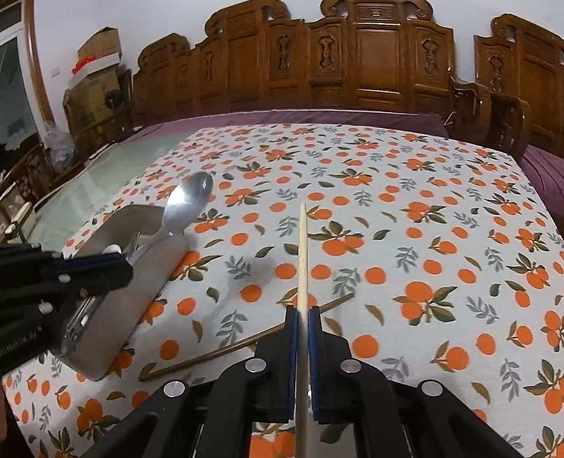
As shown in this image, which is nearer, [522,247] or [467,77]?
[522,247]

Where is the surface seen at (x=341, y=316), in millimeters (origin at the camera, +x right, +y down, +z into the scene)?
(50, 73, 206)

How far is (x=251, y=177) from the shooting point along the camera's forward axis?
42.0 centimetres

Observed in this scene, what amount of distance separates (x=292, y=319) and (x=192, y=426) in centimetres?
6.2

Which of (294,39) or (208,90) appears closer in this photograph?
(294,39)

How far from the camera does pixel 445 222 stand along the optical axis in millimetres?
275

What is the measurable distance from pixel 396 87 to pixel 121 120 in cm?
187.6

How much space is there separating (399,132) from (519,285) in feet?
1.413

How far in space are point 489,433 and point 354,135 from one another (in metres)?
0.555

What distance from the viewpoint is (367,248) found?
0.262m

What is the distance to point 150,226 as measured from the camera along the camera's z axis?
0.322 meters

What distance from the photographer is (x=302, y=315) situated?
0.387 ft

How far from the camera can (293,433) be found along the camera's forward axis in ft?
0.450

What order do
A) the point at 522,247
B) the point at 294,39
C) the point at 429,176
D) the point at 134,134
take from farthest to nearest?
the point at 134,134
the point at 294,39
the point at 429,176
the point at 522,247

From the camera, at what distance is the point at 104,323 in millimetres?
188

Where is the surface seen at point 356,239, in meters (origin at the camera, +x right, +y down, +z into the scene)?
(0.081, 0.010, 0.275)

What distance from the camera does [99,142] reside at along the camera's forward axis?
1.494 metres
